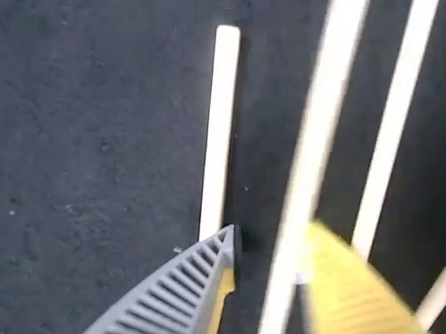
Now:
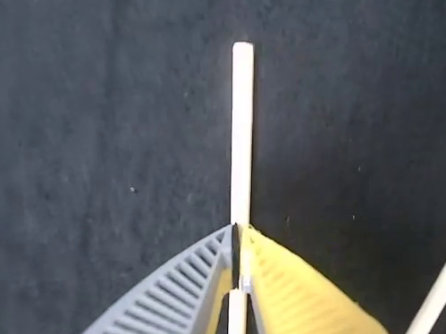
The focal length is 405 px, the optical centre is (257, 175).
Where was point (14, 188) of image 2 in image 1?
out of view
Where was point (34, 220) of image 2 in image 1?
out of view
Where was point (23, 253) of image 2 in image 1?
out of view
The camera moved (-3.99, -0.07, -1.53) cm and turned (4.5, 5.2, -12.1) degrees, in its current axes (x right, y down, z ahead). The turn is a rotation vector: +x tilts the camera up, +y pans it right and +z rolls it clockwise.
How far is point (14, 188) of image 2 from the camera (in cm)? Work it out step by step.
In image 1: out of view, so can't triangulate
Estimated depth ≈ 11.9 cm
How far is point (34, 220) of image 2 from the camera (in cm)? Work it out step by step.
In image 1: out of view, so can't triangulate
Estimated depth ≈ 12.2 cm
